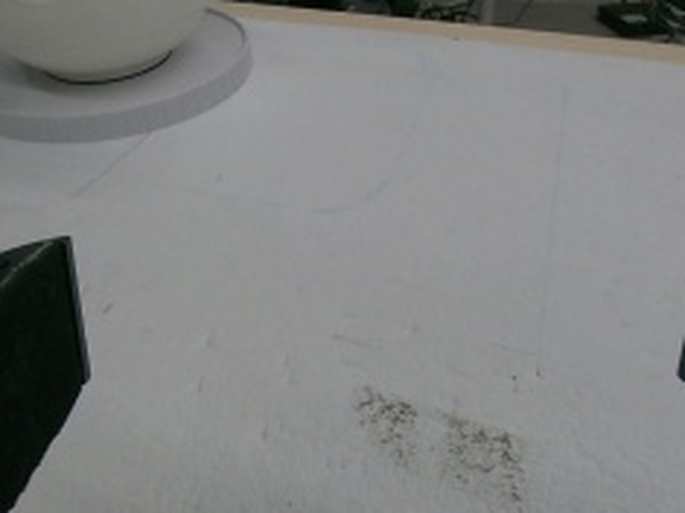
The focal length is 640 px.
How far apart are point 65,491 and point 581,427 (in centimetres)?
14.9

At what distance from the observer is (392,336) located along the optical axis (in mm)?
217

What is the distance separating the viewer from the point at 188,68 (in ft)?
1.144

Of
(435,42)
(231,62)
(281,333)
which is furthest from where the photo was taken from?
(435,42)

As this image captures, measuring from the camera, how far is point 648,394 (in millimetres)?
199

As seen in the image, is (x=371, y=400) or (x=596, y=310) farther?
(x=596, y=310)

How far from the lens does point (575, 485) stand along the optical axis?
6.95 inches

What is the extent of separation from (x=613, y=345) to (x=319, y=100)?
0.203m

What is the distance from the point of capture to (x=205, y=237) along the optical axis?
257 millimetres

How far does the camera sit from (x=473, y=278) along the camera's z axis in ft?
0.782

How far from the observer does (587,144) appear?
0.309m

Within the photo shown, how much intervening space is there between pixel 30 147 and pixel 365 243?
7.30 inches

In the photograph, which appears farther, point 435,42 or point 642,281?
point 435,42

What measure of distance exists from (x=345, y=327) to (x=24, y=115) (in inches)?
8.33

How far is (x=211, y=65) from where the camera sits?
0.351 meters

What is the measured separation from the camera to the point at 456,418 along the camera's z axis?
19.3 centimetres

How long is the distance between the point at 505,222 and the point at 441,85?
12.6 centimetres

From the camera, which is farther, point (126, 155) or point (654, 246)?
point (126, 155)

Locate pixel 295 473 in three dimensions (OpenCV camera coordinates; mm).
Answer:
(-13, 61, 179)

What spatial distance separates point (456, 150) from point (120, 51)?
176mm

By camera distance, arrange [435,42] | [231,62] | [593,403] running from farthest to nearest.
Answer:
[435,42], [231,62], [593,403]

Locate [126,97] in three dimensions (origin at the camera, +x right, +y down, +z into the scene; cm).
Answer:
(-11.3, -8.3, 32.4)

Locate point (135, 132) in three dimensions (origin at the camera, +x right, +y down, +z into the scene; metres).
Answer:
(-0.107, -0.064, 0.321)
